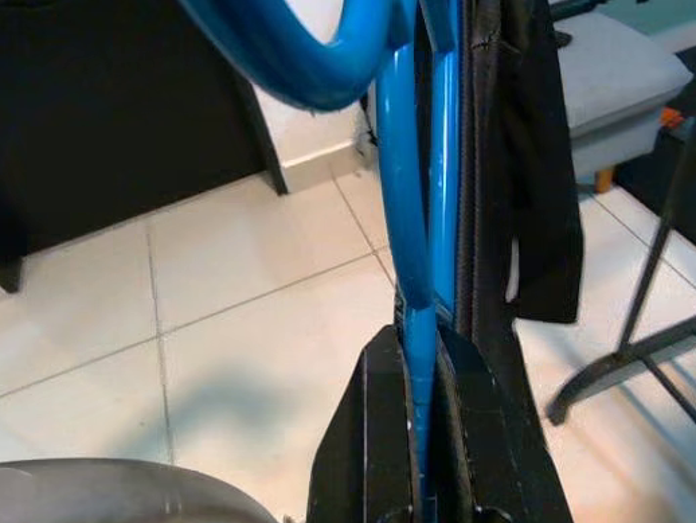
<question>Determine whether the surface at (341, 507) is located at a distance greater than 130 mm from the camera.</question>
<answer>nope</answer>
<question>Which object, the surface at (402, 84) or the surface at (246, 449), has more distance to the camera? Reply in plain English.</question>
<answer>My answer is the surface at (246, 449).</answer>
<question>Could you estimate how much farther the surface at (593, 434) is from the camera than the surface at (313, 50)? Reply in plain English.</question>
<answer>815 mm farther.</answer>
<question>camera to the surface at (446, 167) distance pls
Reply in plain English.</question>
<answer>It's about 117 mm away.</answer>
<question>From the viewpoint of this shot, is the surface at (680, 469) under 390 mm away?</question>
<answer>nope</answer>
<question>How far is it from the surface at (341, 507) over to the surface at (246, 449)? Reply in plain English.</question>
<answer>It's about 977 mm.</answer>
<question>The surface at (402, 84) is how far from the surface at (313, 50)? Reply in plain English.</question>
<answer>I'd say 18 mm.</answer>
